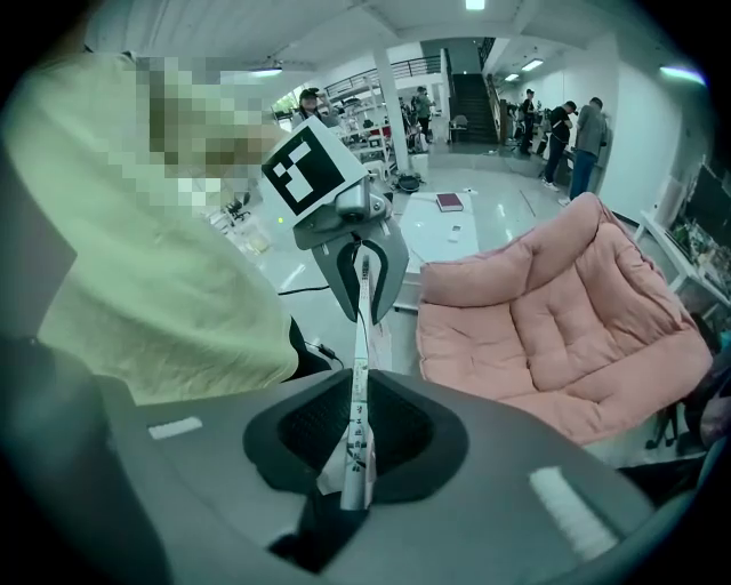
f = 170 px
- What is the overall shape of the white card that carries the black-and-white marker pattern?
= Roughly square
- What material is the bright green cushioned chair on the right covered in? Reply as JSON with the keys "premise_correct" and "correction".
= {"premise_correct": false, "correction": "The cushioned chair on the right is pink, not bright green."}
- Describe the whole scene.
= A fisheye view from a gripper shows a bright, open indoor workspace with a white interior and a staircase at the back. A person in a pale yellow-green top is close by on the left, and a padded seat is on the right. Several other people stand in the background among equipment and tables.
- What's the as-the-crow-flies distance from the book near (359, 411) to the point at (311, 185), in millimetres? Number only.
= 173
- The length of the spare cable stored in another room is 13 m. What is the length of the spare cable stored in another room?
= The spare cable is 13 m long.
